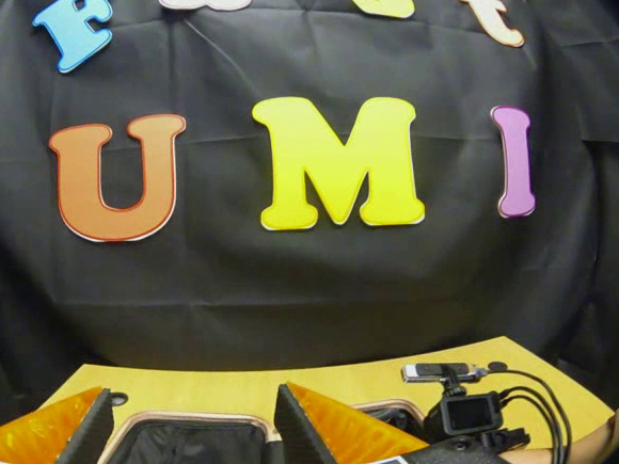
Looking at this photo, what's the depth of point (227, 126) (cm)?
Point (227, 126) appears at a camera distance of 63.1 cm.
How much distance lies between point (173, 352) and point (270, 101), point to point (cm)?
Point (173, 352) and point (270, 101) are 62.9 cm apart.
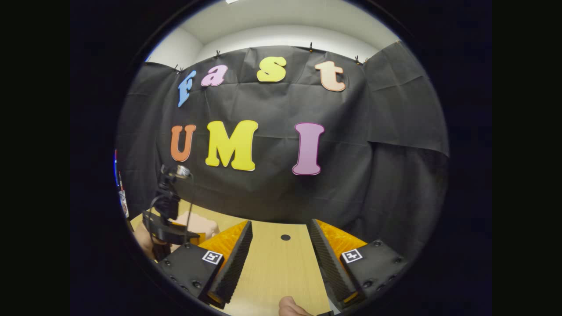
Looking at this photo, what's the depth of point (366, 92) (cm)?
Point (366, 92) appears at a camera distance of 70.5 cm.
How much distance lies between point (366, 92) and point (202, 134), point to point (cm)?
Point (366, 92) and point (202, 134) are 113.3 cm apart.
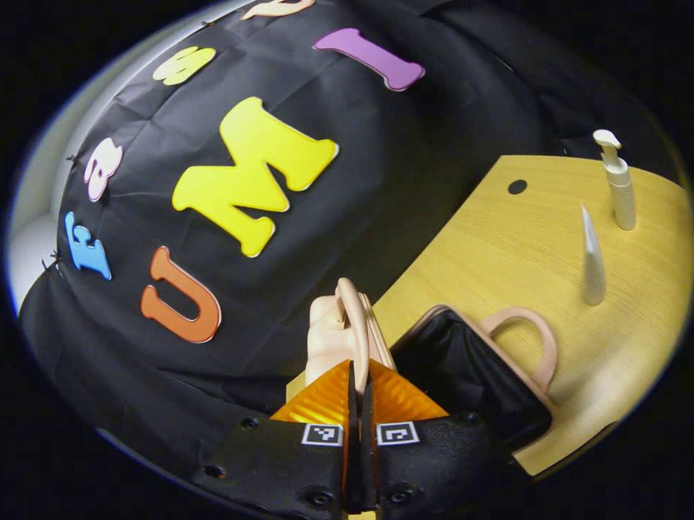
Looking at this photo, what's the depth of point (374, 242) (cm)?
Point (374, 242) appears at a camera distance of 55.3 cm.
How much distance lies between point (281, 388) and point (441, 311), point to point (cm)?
Point (281, 388) and point (441, 311) are 69.1 cm apart.
